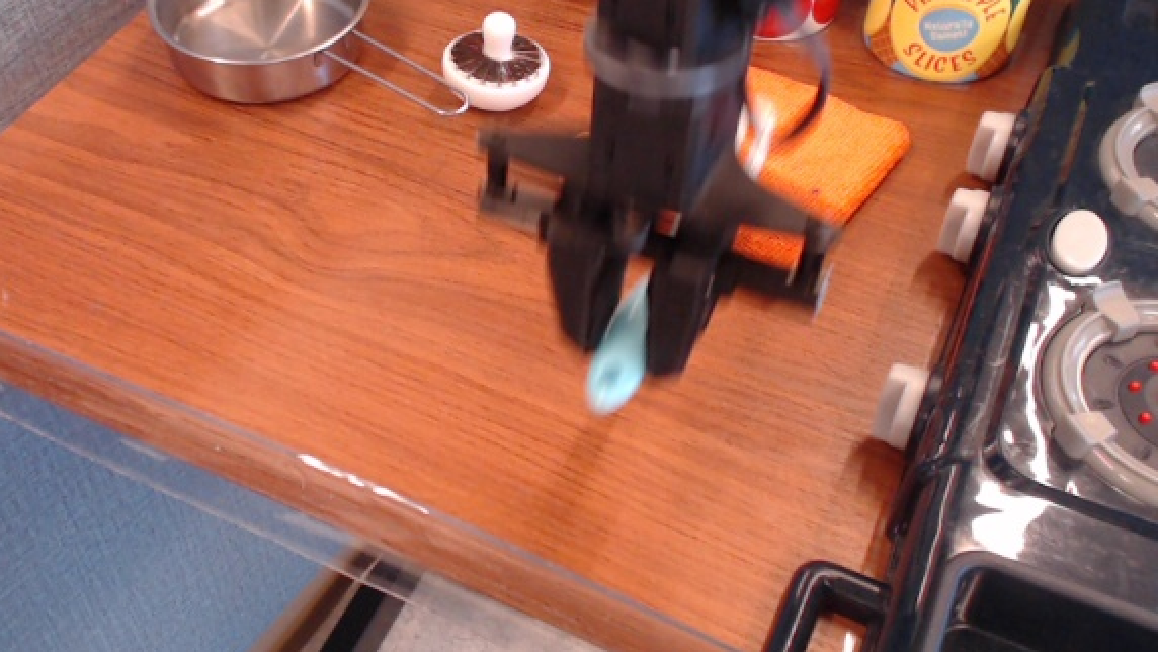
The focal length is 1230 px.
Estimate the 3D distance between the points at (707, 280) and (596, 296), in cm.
4.4
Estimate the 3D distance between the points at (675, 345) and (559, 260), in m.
0.041
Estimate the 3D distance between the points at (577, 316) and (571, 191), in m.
0.039
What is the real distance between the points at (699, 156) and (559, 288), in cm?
6.6
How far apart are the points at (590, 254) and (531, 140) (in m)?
0.037
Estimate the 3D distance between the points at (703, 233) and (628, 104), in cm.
4.8
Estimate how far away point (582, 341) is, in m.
0.373
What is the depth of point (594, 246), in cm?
34.6
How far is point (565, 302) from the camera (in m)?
0.364
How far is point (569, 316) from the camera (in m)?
0.367
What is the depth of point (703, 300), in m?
0.338
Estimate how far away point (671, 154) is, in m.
0.315
